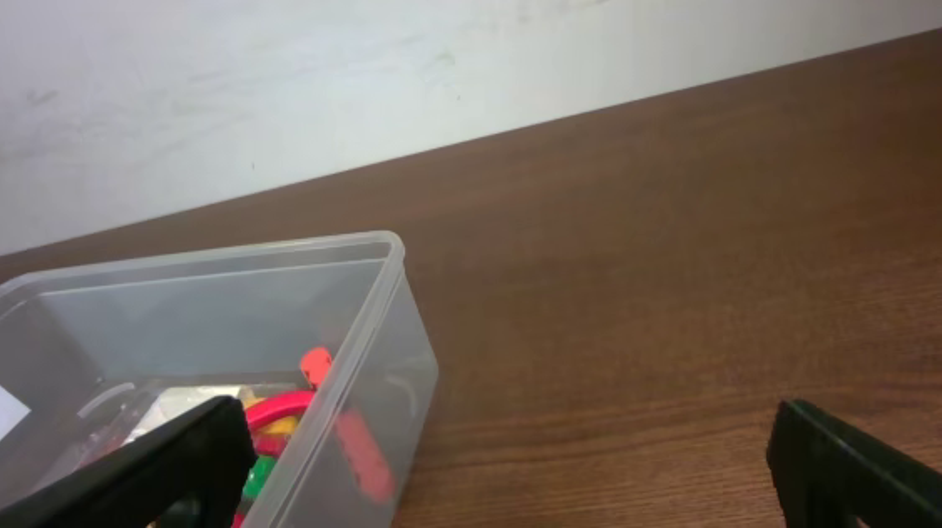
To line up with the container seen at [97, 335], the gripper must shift left.
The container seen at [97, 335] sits 391 millimetres from the camera.
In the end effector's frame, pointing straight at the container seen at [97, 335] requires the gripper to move down.
